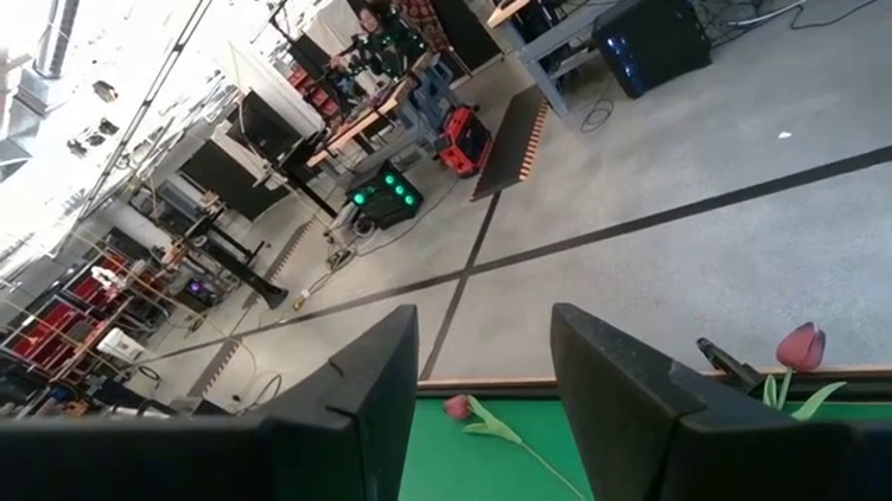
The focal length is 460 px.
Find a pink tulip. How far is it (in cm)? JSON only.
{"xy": [800, 348], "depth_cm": 42.6}
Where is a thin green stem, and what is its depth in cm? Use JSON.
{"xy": [521, 444], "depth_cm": 59.8}
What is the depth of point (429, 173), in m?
4.095
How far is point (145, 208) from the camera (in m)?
4.807
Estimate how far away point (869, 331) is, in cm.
114.2
